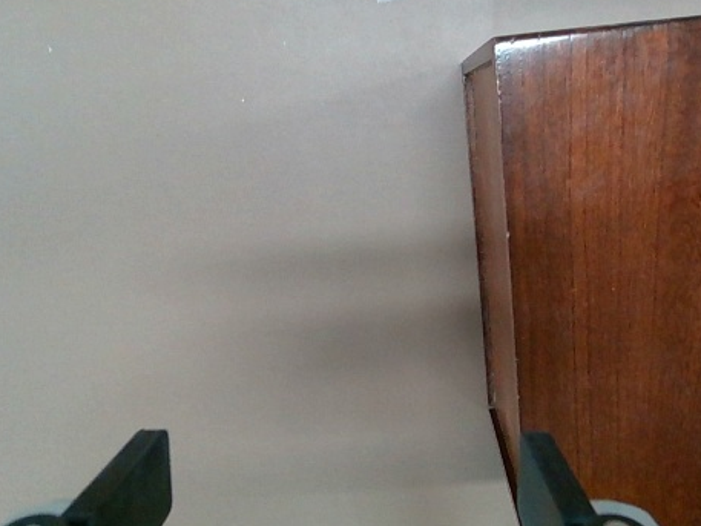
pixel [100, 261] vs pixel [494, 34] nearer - pixel [494, 34]
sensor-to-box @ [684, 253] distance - 0.34 meters
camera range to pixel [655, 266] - 0.34 meters
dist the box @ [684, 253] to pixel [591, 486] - 0.16 meters
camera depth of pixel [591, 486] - 0.39 meters
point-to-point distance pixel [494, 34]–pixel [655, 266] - 0.27 meters
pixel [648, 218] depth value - 0.34 meters
